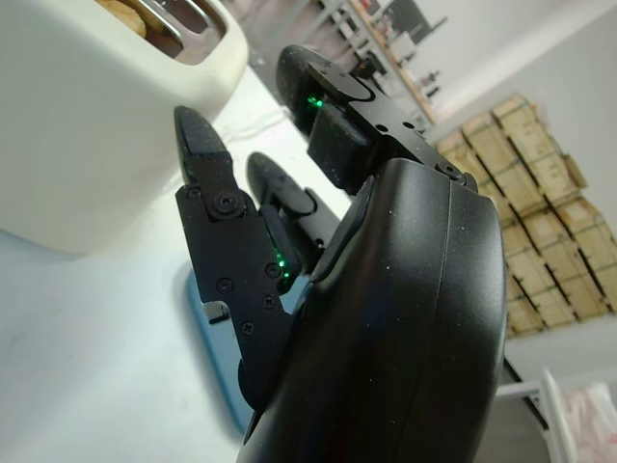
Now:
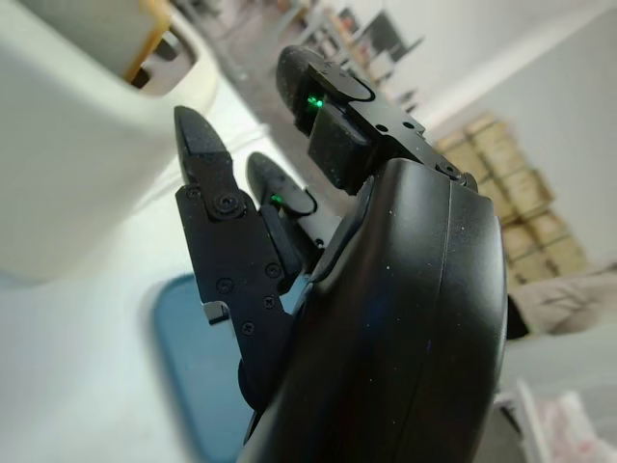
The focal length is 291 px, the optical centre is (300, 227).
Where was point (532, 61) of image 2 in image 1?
[564, 38]
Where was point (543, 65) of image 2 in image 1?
[575, 42]
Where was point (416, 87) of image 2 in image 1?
[438, 70]
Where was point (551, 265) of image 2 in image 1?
[583, 254]
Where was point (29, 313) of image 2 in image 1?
[70, 285]
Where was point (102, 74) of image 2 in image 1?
[140, 40]
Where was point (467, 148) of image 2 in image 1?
[494, 130]
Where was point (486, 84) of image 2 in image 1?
[514, 63]
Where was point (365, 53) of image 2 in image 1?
[385, 34]
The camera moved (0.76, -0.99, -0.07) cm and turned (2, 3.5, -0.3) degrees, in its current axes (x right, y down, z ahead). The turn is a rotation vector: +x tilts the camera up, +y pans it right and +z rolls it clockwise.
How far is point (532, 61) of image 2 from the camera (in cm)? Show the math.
Match in image 1: (564, 38)
Lens distortion: too large to triangulate
Depth ~ 225.5 cm
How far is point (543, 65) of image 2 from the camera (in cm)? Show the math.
Match in image 1: (575, 42)
Lens distortion: too large to triangulate
Depth ~ 223.3 cm
